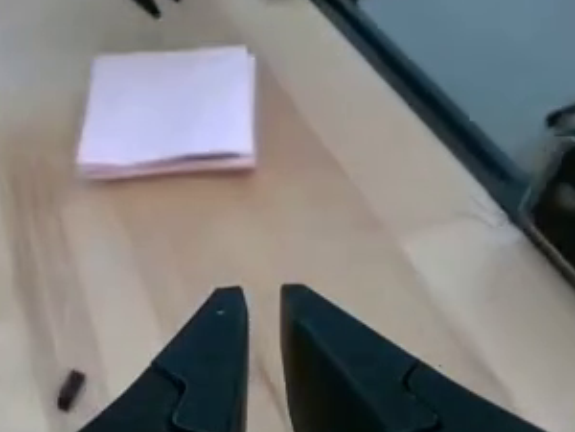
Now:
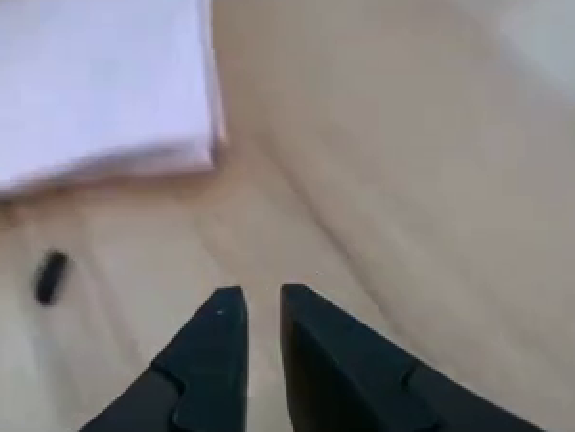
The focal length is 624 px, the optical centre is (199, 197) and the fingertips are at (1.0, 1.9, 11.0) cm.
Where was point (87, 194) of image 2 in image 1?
[103, 328]
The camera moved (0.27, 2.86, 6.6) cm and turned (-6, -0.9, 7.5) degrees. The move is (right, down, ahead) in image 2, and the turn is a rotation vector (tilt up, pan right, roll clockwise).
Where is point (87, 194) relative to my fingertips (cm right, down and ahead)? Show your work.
Same point in image 1: (103, 328)
Lens distortion: small
Without the rotation = (103, 328) rotated by (6, 0.9, -7.5) degrees = (128, 271)
Shift in y = 271 - 194 = 77 px
Pixels from centre = 271 - 197 = 74 px
Depth = (focal length * move down - pixels from centre * move ahead) / shift = (624 * 2.86 - 74 * 6.6) / 77 = (1784.64 - 488.4) / 77 = 1296.24 / 77 = 16.8 cm
Right of the camera = (x - centre x) * depth / focal length = (87 - 199) * 16.8 / 624 = -3.0 cm
Down from the camera = (y - centre y) * depth / focal length = (194 - 197) * 16.8 / 624 = -0.1 cm
Offset = (right, down, depth) - fingertips = (-3.0, -0.1, 16.8) - (1.0, 1.9, 11.0) = (-4.0, -2.0, 5.8) cm
Between the fingers? no
